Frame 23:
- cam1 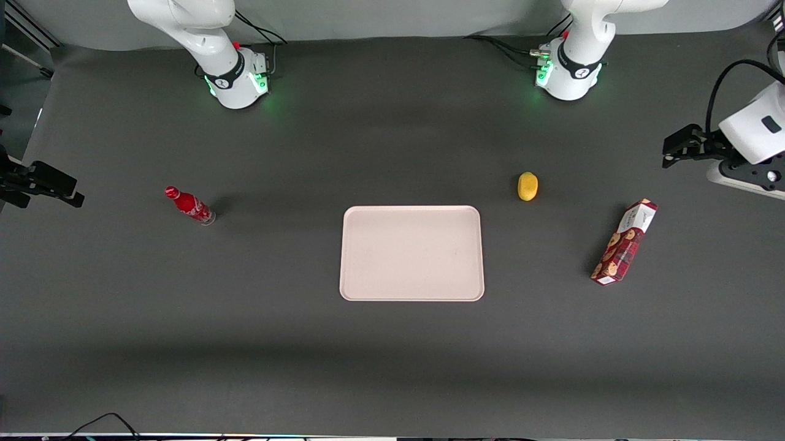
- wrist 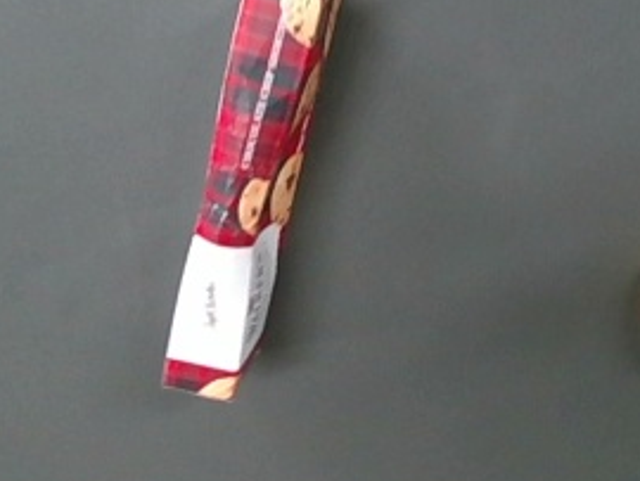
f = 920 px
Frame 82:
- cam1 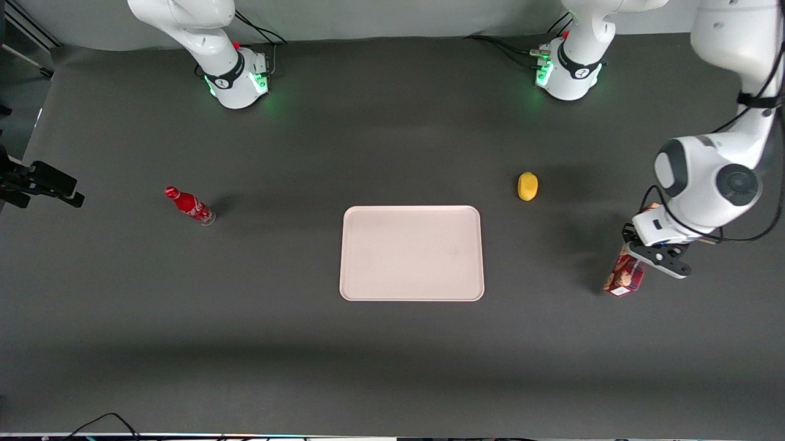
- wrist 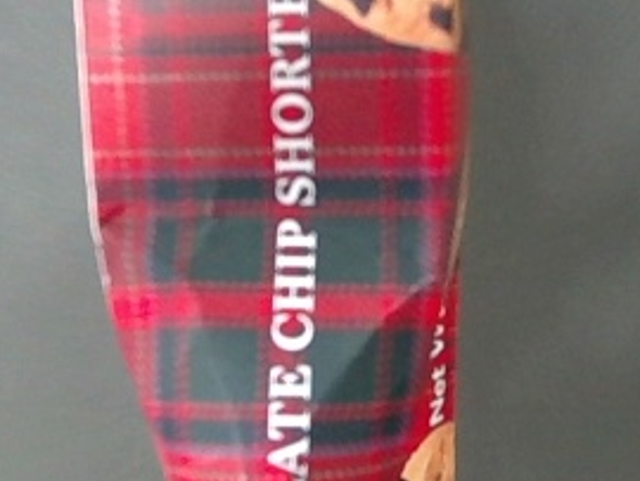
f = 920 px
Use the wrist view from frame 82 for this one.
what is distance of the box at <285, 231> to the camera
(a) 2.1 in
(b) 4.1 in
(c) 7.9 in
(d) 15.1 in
b
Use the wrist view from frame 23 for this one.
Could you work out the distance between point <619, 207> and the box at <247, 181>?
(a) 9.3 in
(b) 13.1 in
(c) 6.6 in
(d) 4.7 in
a
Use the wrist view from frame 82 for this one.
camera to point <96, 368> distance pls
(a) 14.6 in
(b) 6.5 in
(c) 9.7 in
c
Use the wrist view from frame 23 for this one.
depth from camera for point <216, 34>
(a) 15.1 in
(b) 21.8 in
b
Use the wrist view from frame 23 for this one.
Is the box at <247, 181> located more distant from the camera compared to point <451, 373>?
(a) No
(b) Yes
a
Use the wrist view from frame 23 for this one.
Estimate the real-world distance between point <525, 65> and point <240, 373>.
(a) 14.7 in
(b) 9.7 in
b
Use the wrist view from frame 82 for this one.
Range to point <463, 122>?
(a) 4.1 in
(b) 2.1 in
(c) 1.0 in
a
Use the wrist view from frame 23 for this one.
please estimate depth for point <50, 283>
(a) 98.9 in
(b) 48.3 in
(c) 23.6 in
c
